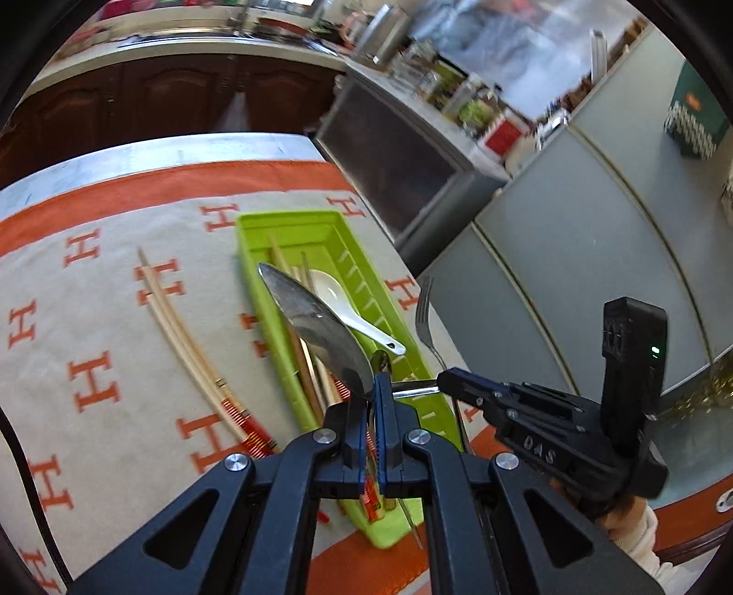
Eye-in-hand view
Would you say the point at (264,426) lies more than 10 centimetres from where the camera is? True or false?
True
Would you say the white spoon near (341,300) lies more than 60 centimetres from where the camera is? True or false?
False
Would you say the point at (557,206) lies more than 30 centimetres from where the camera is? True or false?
True
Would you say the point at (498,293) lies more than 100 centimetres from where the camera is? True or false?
False
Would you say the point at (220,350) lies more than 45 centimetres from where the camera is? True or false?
False
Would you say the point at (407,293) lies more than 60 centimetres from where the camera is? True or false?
False
